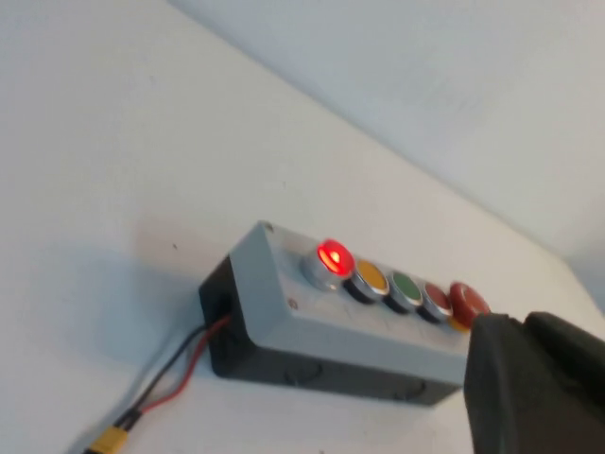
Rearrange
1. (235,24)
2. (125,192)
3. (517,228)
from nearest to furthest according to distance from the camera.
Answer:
(125,192)
(235,24)
(517,228)

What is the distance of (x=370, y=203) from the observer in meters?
0.662

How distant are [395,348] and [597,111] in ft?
1.906

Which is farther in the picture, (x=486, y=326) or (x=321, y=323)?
(x=321, y=323)

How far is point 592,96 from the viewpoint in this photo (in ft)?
2.428

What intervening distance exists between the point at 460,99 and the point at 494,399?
2.276ft

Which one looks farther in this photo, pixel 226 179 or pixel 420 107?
pixel 420 107

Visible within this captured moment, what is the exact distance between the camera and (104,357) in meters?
0.291

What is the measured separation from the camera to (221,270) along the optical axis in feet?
1.146

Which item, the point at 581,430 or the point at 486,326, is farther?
the point at 486,326

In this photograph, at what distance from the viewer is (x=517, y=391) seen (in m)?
0.084

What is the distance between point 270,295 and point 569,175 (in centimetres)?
67.4

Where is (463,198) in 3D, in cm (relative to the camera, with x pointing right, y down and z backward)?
(25.0, -5.5, -86.0)

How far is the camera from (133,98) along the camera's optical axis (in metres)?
0.499

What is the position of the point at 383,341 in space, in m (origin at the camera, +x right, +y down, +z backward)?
(0.050, 0.062, -0.332)

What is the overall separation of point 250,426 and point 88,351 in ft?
0.315

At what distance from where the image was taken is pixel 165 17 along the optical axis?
2.253ft

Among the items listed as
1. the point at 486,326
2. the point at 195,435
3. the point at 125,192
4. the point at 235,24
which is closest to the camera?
the point at 486,326

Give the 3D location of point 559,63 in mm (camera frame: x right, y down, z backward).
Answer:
(322, -210, -709)

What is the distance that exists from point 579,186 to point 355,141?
34.2cm

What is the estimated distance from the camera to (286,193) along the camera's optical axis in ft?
1.809

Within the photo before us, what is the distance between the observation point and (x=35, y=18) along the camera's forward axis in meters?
0.492

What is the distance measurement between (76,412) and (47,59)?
1.020 ft
